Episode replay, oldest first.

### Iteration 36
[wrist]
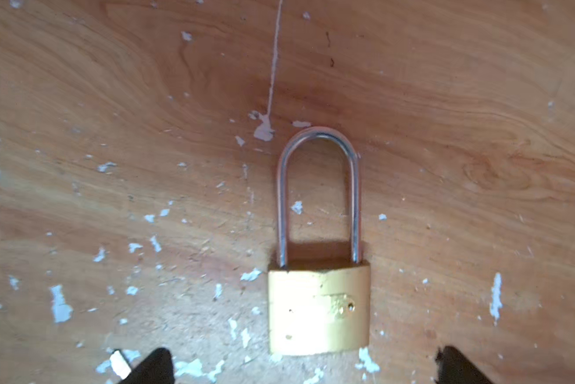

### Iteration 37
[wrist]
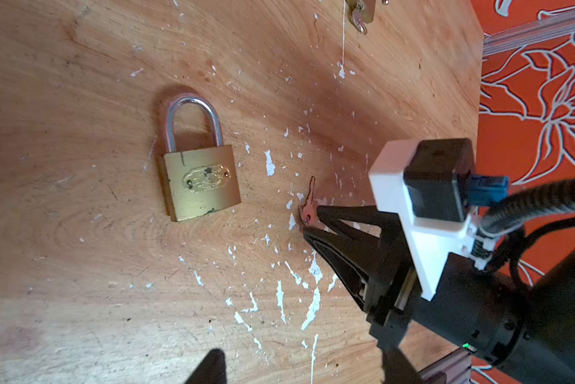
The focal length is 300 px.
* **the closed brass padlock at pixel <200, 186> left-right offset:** Left by 6.2 centimetres
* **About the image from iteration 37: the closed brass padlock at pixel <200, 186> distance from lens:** 18.6 centimetres
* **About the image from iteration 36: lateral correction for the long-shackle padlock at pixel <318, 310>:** Right
